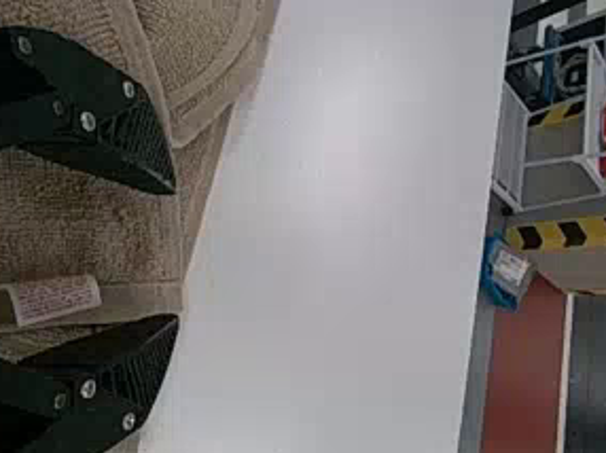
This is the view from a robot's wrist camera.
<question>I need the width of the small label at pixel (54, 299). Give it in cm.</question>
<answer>about 1.5 centimetres</answer>
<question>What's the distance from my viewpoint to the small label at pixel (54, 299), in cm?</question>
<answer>about 17.4 centimetres</answer>
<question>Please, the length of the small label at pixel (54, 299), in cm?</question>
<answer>about 3.2 centimetres</answer>
